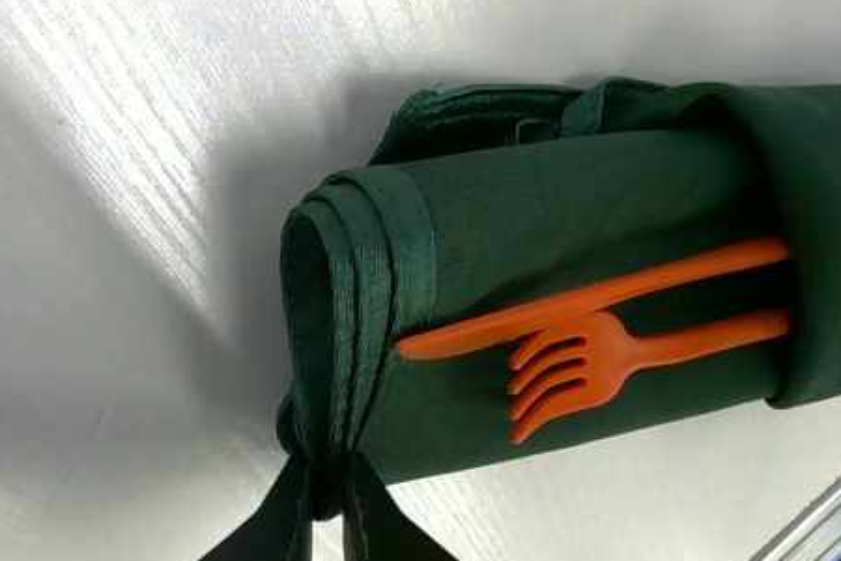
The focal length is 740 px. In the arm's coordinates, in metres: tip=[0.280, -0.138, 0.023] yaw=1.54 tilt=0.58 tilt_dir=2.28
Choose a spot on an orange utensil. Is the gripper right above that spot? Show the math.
Orange utensil: pixel (475, 333)
Spot straight below the gripper: (298, 440)
Offset right in the image ~ 0.026 m
Offset up in the image ~ 0.031 m
Image right, in the arm's axes = (cos(yaw), sin(yaw)) = (cos(1.54), sin(1.54)) = (0.031, 1.000)
Image up, in the arm's axes = (-sin(yaw), cos(yaw)) = (-1.000, 0.031)
Move = offset right * image right + offset up * image up = 0.026 * (0.031, 1.000) + 0.031 * (-1.000, 0.031) = (-0.030, 0.027) m
Target = tip + move = (0.280, -0.138) + (-0.030, 0.027) = (0.250, -0.111) m
Distance to move = sqrt((-0.030)**2 + 0.027**2) = 0.040 m
Lined up (within 0.02 m)? 0.040 >= 0.02, so no
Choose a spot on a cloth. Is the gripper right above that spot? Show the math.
Cloth: pixel (499, 197)
Spot straight below the gripper: (298, 440)
Offset right in the image ~ 0.032 m
Offset up in the image ~ 0.054 m
Image right, in the arm's axes = (cos(yaw), sin(yaw)) = (cos(1.54), sin(1.54)) = (0.031, 1.000)
Image up, in the arm's axes = (-sin(yaw), cos(yaw)) = (-1.000, 0.031)
Move = offset right * image right + offset up * image up = 0.032 * (0.031, 1.000) + 0.054 * (-1.000, 0.031) = (-0.053, 0.034) m
Target = tip + move = (0.280, -0.138) + (-0.053, 0.034) = (0.227, -0.104) m
Distance to move = sqrt((-0.053)**2 + 0.034**2) = 0.063 m
Lined up (within 0.02 m)? 0.063 >= 0.02, so no
